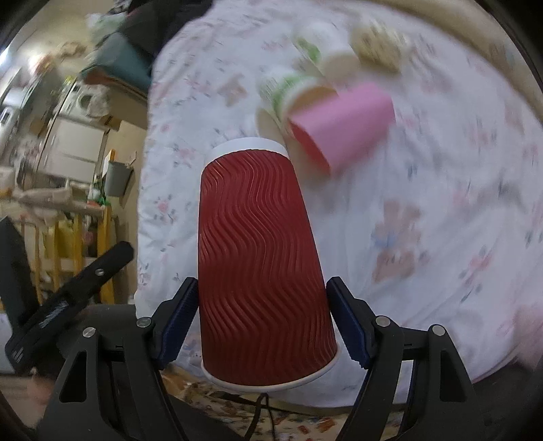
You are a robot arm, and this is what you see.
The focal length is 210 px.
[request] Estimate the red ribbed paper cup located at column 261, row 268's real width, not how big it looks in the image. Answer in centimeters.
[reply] 6.1 cm
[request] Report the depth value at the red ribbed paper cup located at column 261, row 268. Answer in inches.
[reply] 3.4 in
